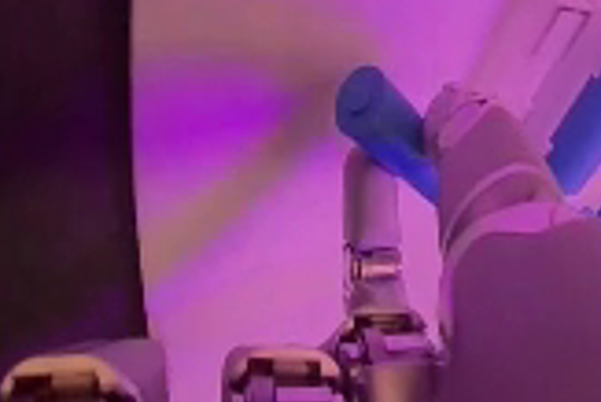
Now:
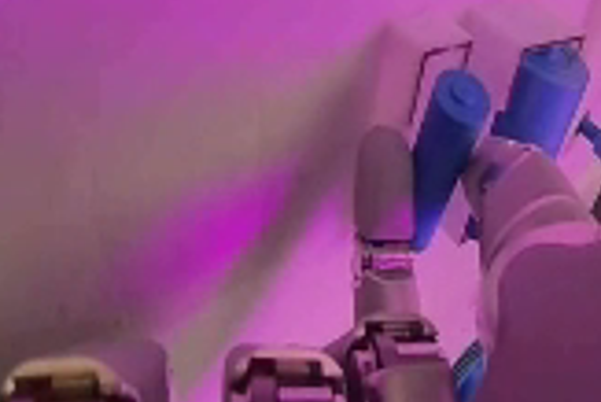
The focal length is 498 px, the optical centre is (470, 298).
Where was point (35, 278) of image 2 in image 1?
[215, 58]
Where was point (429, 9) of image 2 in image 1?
out of view
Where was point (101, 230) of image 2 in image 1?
[280, 42]
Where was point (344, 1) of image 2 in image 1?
out of view
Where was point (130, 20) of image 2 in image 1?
out of view
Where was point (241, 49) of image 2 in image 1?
out of view
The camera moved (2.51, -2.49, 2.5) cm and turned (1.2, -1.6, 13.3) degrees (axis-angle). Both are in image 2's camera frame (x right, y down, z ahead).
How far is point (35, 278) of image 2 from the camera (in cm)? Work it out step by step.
Same point in image 1: (215, 58)
Lens distortion: too large to triangulate
Estimated depth ≈ 8.0 cm
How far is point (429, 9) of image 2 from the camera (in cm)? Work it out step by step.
Same point in image 1: out of view, so can't triangulate
Estimated depth ≈ 13.0 cm
